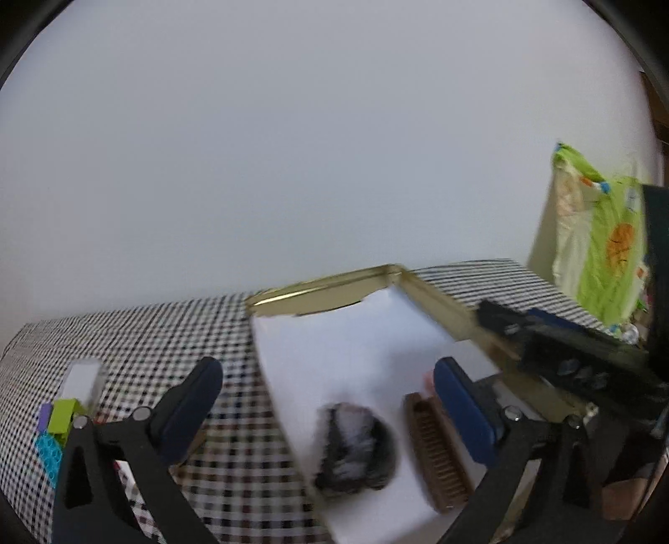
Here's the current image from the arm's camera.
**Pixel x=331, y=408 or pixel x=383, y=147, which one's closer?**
Pixel x=331, y=408.

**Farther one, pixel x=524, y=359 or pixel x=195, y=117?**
Pixel x=195, y=117.

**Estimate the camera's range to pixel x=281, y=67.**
0.245 m.

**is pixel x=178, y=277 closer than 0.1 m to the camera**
Nope.

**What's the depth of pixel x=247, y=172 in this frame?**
0.310 m.

